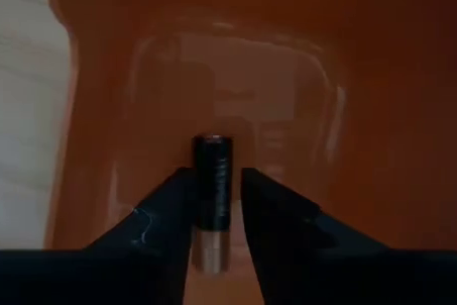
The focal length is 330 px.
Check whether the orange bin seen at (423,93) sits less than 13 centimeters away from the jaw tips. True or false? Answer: true
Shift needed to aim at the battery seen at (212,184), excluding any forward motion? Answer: left: 0.1 centimeters, then down: 0.0 centimeters
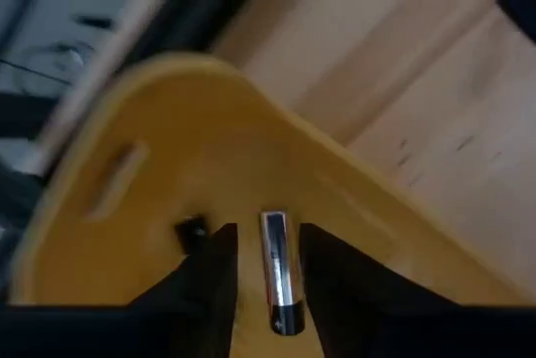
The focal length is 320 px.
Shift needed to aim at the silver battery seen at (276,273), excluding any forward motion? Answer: right: 0.4 centimeters, then down: 1.5 centimeters
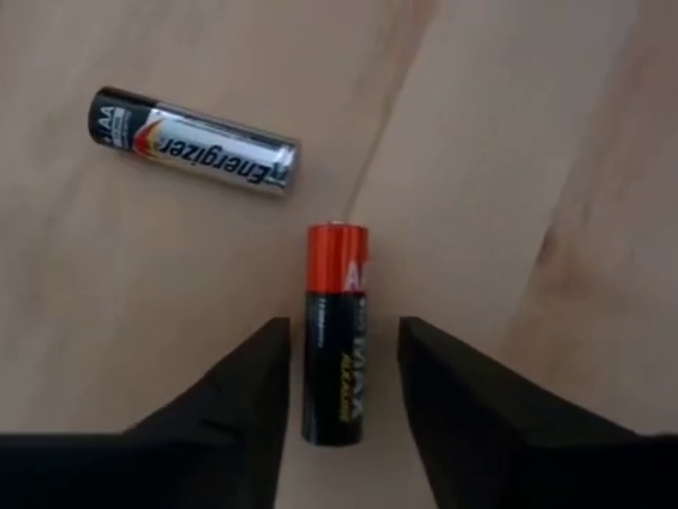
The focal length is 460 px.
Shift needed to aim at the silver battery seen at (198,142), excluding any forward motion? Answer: left: 3.3 centimeters, then up: 4.5 centimeters
